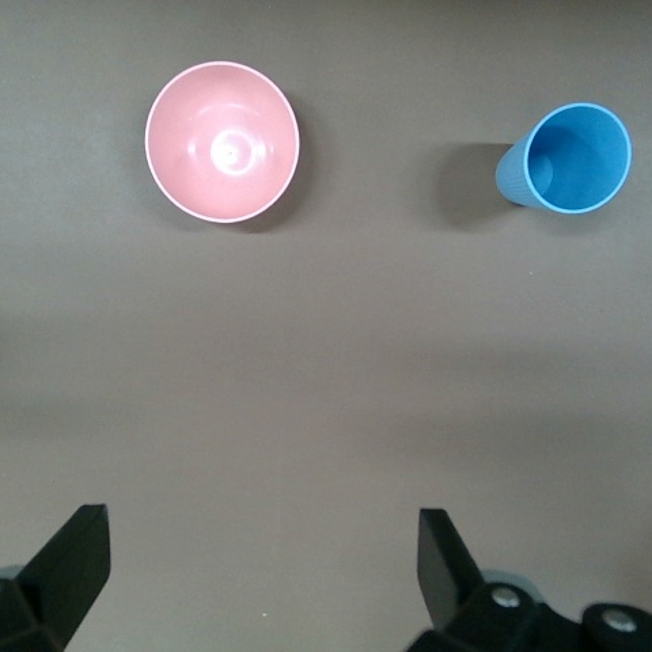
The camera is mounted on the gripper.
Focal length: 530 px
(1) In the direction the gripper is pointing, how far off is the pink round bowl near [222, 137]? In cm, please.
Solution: Roughly 35.7 cm
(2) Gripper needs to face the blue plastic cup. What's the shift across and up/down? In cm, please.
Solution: 25.5 cm to the right; 17.6 cm up
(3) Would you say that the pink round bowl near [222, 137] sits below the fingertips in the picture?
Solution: No
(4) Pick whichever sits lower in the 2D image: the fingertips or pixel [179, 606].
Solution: Pixel [179, 606]
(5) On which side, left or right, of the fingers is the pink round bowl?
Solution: Left
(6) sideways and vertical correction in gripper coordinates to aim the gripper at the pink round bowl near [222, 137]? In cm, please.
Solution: 6.3 cm to the left; 19.9 cm up
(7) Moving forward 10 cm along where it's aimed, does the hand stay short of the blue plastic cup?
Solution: Yes
